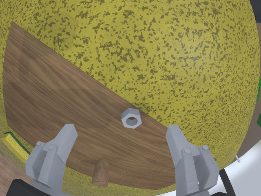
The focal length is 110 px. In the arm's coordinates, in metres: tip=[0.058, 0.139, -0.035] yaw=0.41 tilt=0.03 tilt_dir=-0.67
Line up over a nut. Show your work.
Nut: pixel (131, 122)
Where the gripper would land: (121, 111)
Error right in the image ≈ 0.011 m
Error up in the image ≈ -0.011 m
Image right, in the arm's axes = (cos(yaw), sin(yaw)) = (cos(0.41), sin(0.41)) = (0.917, 0.399)
Image up, in the arm's axes = (-sin(yaw), cos(yaw)) = (-0.399, 0.917)
Move = error right × image right + error up × image up = 0.011 × (0.917, 0.399) + (-0.011) × (-0.399, 0.917) = (0.014, -0.006) m
Target = tip + move = (0.058, 0.139) + (0.014, -0.006) = (0.072, 0.133) m
Distance to move = √(0.014² + (-0.006)²) = 0.015 m
Lined up before the move (within 0.02 m)? 0.015 < 0.02, so yes
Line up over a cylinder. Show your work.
Cylinder: pixel (100, 173)
Where the gripper would land: (121, 111)
Error right in the image ≈ -0.040 m
Error up in the image ≈ -0.109 m
Image right, in the arm's axes = (cos(yaw), sin(yaw)) = (cos(0.41), sin(0.41)) = (0.917, 0.399)
Image up, in the arm's axes = (-sin(yaw), cos(yaw)) = (-0.399, 0.917)
Move = error right × image right + error up × image up = -0.040 × (0.917, 0.399) + (-0.109) × (-0.399, 0.917) = (0.007, -0.116) m
Target = tip + move = (0.058, 0.139) + (0.007, -0.116) = (0.065, 0.023) m
Distance to move = √(0.007² + (-0.116)²) = 0.116 m
Lined up before the move (within 0.02 m)? 0.116 ≥ 0.02, so no
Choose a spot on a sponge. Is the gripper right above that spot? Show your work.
Sponge: pixel (16, 146)
Where the gripper would land: (121, 111)
Error right in the image ≈ -0.280 m
Error up in the image ≈ -0.108 m
Image right, in the arm's axes = (cos(yaw), sin(yaw)) = (cos(0.41), sin(0.41)) = (0.917, 0.399)
Image up, in the arm's axes = (-sin(yaw), cos(yaw)) = (-0.399, 0.917)
Move = error right × image right + error up × image up = -0.280 × (0.917, 0.399) + (-0.108) × (-0.399, 0.917) = (-0.214, -0.211) m
Target = tip + move = (0.058, 0.139) + (-0.214, -0.211) = (-0.156, -0.072) m
Distance to move = √((-0.214)² + (-0.211)²) = 0.301 m
Lined up (within 0.02 m)? 0.301 ≥ 0.02, so no
